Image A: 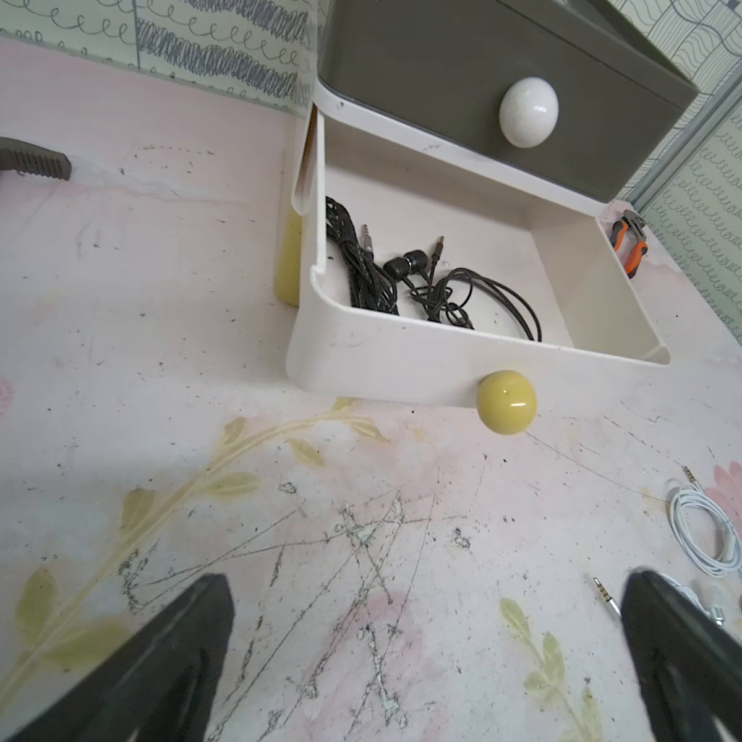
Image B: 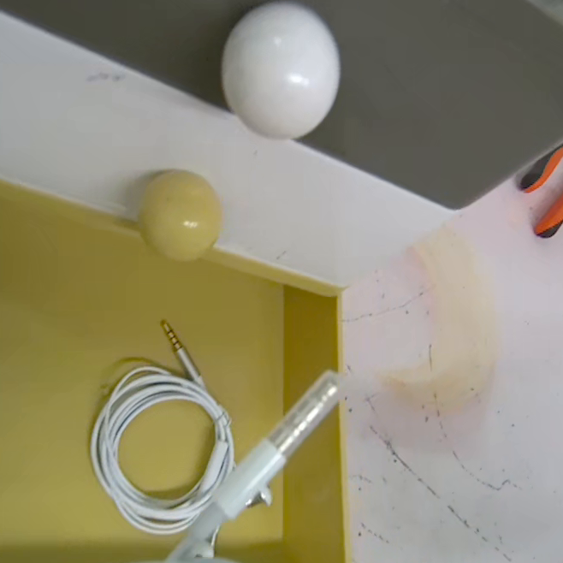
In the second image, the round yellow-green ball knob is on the left.
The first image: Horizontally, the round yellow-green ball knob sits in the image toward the right.
